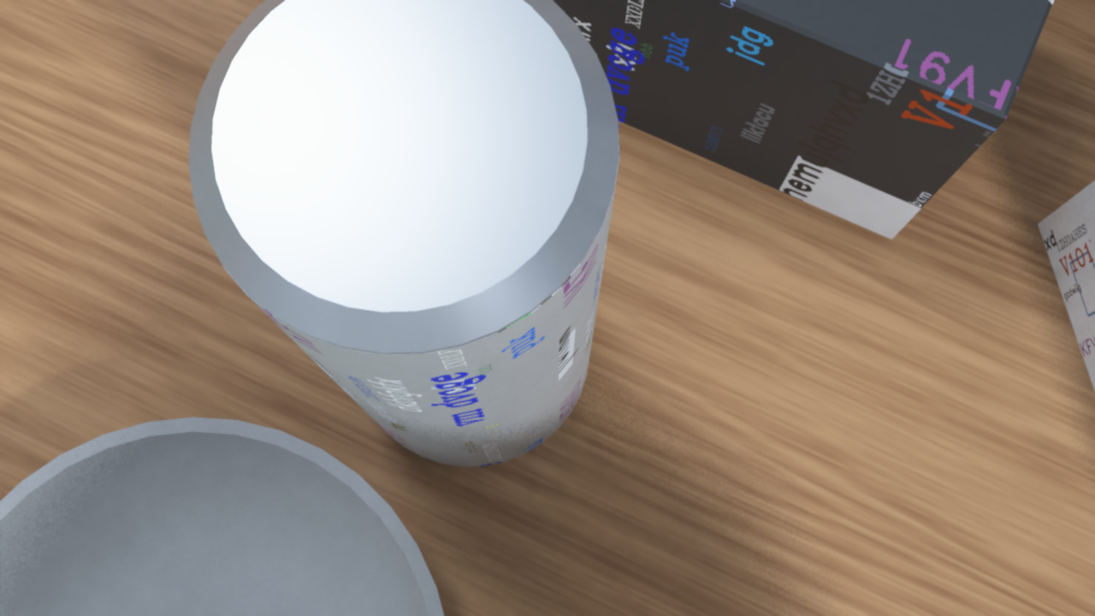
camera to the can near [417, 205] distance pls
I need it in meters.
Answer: The z-distance from the camera to the can near [417, 205] is 0.139m.
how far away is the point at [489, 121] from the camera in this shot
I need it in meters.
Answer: Relative to the camera, the point at [489, 121] sits at a depth of 0.141m.
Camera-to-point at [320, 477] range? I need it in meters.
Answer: The range from the camera to the point at [320, 477] is 0.244m.
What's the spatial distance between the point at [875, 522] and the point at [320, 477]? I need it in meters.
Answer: The distance from the point at [875, 522] to the point at [320, 477] is 0.122m.
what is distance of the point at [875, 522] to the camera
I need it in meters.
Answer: Relative to the camera, the point at [875, 522] sits at a depth of 0.262m.
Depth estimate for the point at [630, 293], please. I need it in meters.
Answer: From the lens, the point at [630, 293] is about 0.274m away.
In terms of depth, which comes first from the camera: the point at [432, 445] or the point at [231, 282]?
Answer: The point at [432, 445] and the point at [231, 282] differ in depth, and the closer of them is the point at [432, 445].
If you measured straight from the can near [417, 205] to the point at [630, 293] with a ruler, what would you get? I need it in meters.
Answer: The distance separating the can near [417, 205] and the point at [630, 293] is roughly 0.140m.
